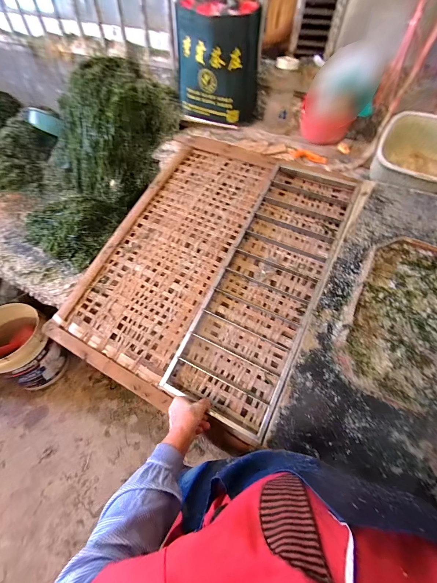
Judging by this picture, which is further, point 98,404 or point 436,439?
point 98,404

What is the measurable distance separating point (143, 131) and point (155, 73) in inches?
14.64

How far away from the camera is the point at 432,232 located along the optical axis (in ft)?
2.11

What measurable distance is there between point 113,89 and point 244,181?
68.9 centimetres

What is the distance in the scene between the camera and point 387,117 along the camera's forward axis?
2.601ft

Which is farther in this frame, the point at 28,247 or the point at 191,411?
the point at 28,247

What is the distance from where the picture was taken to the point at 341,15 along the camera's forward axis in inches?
29.59

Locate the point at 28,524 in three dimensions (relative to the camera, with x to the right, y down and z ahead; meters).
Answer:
(-0.762, 0.931, 1.001)

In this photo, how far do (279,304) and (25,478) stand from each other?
135.2cm

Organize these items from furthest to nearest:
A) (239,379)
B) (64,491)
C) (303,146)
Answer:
(64,491) → (303,146) → (239,379)

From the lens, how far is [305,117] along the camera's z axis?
0.92 meters

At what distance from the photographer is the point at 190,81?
0.90 metres

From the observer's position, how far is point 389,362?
0.52 metres

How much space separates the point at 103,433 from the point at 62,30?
1957 millimetres

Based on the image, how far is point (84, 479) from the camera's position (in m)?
1.10

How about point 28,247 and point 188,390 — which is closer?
point 188,390

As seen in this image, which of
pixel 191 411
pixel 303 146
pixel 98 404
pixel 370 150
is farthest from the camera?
pixel 98 404

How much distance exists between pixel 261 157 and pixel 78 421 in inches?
56.39

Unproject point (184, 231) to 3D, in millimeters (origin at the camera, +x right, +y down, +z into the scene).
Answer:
(-99, -179, 741)

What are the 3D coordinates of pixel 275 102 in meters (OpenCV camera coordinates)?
(0.199, -0.664, 0.880)

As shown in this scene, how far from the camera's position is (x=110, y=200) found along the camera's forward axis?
1.05 meters

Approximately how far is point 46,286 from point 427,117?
49.84 inches

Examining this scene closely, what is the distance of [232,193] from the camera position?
31.12 inches
